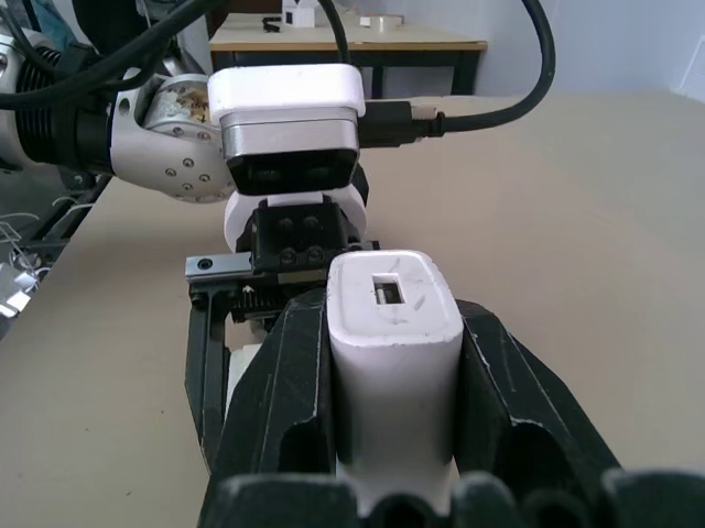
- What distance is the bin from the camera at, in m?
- I can't tell, because I don't see any bin.
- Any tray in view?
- no
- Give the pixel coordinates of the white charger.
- <392, 331>
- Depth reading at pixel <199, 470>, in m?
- The depth is 0.150 metres.
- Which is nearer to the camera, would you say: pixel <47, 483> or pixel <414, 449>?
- Pixel <414, 449>, I think.
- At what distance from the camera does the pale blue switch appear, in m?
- This photo doesn't show any pale blue switch.
